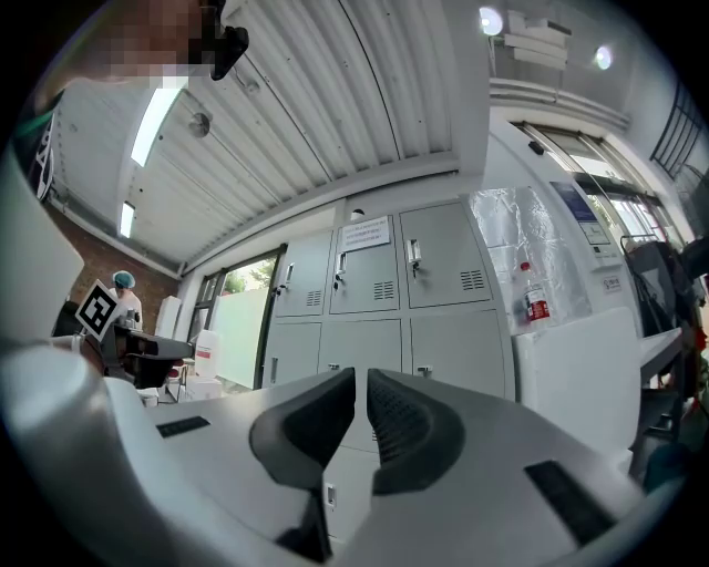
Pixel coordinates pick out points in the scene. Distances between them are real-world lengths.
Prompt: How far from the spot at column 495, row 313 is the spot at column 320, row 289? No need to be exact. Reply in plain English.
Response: Roughly 0.6 m in a straight line.

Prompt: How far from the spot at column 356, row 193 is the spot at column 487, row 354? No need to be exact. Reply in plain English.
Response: Roughly 1.7 m in a straight line.

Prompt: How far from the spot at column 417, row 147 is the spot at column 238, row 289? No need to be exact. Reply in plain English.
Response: Roughly 3.1 m in a straight line.

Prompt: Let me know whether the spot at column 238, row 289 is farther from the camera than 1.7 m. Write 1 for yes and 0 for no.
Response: 1

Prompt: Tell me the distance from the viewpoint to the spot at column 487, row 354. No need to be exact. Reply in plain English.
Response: I'd say 0.4 m.

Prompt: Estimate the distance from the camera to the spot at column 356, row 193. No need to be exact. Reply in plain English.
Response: Somewhere near 1.6 m.

